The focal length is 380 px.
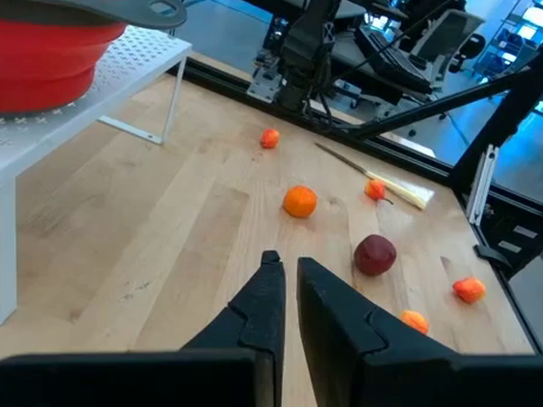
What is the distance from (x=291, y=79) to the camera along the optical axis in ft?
2.341

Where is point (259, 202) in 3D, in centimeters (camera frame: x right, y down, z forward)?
(-1.6, -0.1, 48.6)

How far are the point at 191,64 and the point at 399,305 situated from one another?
57.9cm

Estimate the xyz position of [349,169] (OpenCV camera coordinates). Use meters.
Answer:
(0.131, -0.057, 0.656)

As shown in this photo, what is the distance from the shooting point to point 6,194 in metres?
0.196

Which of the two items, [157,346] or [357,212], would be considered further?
[357,212]

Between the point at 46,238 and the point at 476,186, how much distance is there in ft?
2.224

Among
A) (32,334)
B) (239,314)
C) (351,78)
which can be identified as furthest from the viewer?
(351,78)

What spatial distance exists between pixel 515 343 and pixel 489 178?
339 mm

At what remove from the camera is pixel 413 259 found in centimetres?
51.4

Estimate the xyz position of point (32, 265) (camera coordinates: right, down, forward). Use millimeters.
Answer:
(-193, 50, 297)

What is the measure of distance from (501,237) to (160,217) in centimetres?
69.8

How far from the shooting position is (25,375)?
3.5 cm

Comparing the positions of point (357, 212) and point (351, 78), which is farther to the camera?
point (351, 78)

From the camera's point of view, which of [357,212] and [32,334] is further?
[357,212]

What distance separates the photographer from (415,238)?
1.830ft

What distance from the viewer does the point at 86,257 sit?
0.324m

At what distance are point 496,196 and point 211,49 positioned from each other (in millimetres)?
3085

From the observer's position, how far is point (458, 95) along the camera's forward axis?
2.201 feet

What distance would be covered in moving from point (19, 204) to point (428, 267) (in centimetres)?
47.9

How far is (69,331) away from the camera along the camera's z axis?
268mm

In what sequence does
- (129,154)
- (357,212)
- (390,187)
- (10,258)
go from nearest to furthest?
(10,258) → (129,154) → (357,212) → (390,187)

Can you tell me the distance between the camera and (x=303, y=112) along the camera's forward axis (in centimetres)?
73.5
